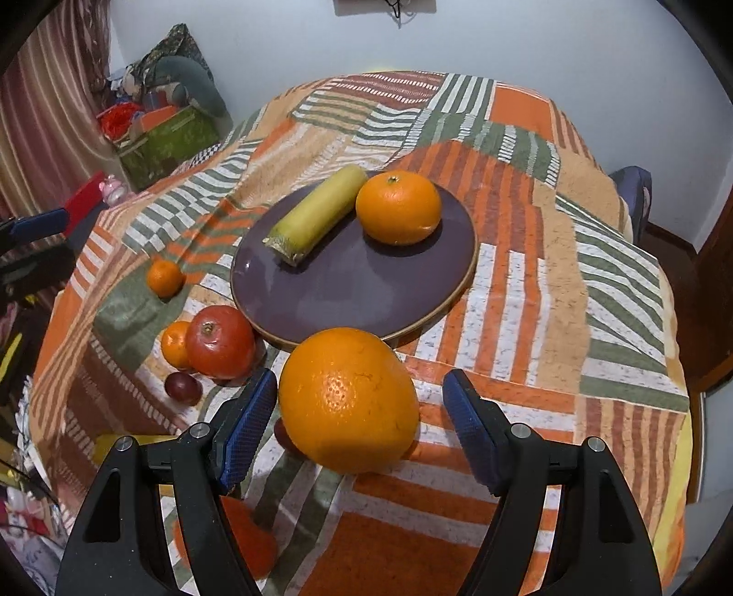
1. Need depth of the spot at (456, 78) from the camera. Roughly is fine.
Roughly 16 in.
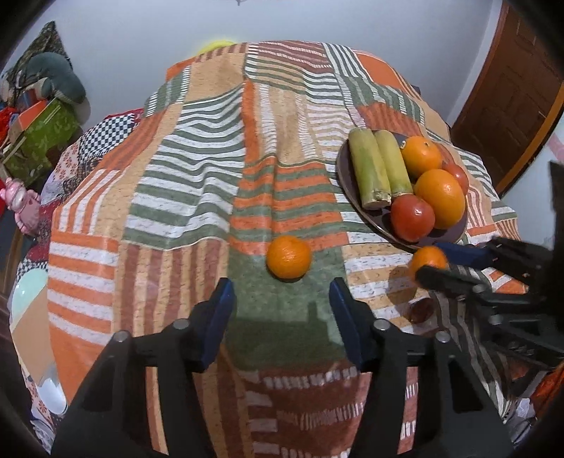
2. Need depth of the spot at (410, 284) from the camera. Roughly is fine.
Roughly 7 in.
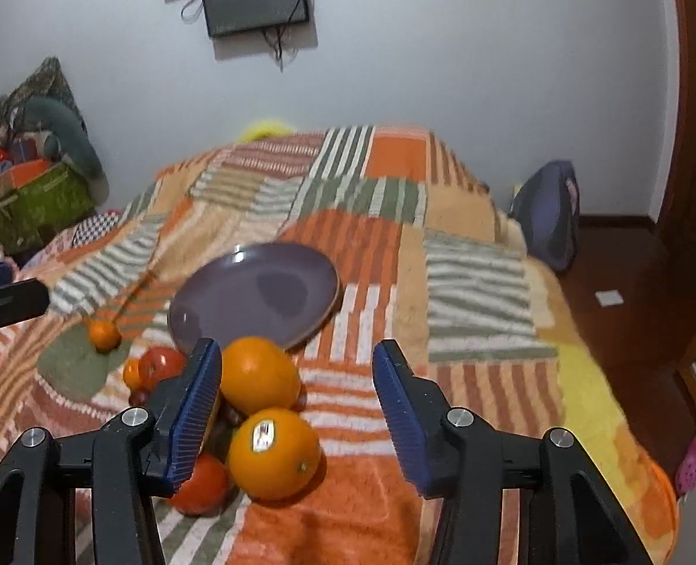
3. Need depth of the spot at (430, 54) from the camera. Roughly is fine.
Roughly 45 in.
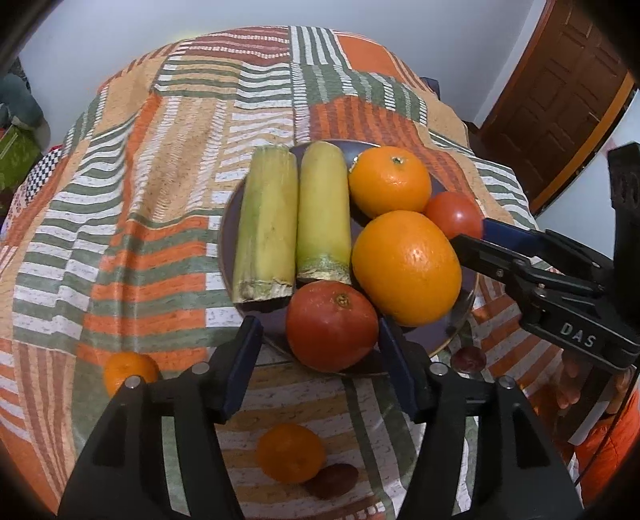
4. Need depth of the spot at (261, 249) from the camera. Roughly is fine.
Roughly 5 in.
